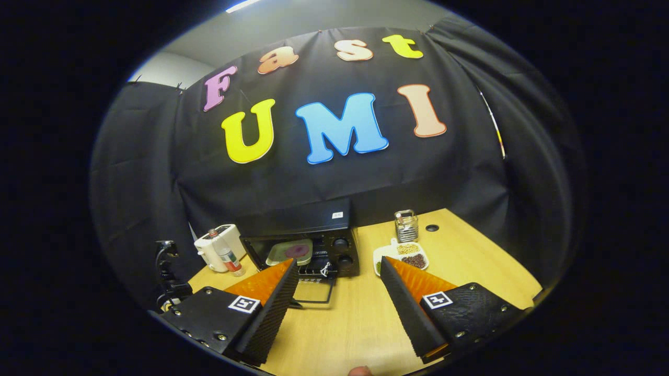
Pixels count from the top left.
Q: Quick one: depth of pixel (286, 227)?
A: ~17.0 in
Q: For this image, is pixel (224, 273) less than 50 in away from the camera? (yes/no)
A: yes
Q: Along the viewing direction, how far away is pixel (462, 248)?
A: ~14.9 in
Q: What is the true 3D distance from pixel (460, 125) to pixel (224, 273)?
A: ~49.0 in
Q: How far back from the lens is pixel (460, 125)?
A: ~22.1 in
